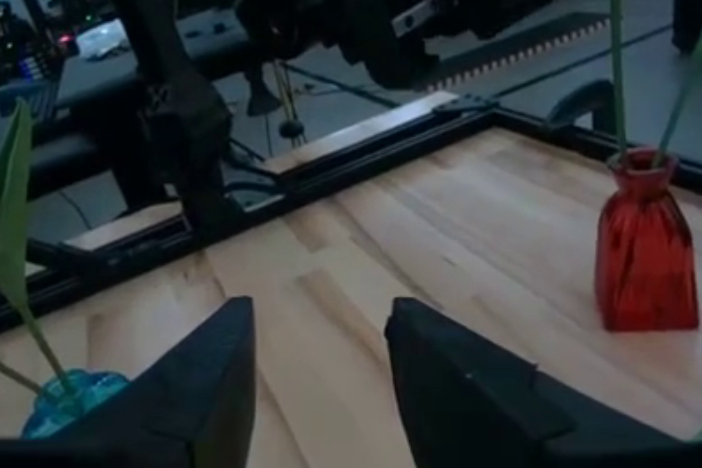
Q1. If the camera turned toward the red vase at (640, 262) and badly overshot, from which edge of the view would the red vase at (640, 262) leave, right or left?
A1. left

Q2. If the teal vase at (70, 401) and the red vase at (640, 262) were packed in a box in reverse order from how the photo shows them, which side would the red vase at (640, 262) be on, left or right?
A2. left

Q3. Does the teal vase at (70, 401) lie within pixel columns width / 2 to width?
A3. no

